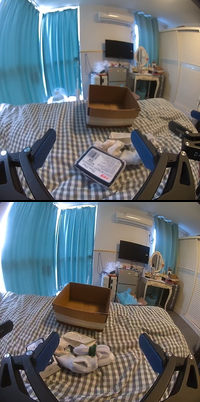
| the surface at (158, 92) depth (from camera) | 2.152 metres |
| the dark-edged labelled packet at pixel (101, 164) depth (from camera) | 0.197 metres |
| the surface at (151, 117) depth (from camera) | 0.437 metres |
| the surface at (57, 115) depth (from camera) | 0.433 metres |
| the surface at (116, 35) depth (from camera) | 1.833 metres |
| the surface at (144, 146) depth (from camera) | 0.077 metres |
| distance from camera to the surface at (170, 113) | 0.430 metres |
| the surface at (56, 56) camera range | 1.838 metres |
